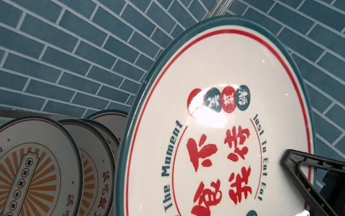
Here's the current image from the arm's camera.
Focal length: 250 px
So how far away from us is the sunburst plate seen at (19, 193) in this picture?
0.288 m

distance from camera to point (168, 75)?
0.121 m

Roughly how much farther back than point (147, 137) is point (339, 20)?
0.535 m

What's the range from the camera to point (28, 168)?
0.300 m

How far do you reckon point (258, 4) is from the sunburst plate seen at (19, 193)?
0.750 m

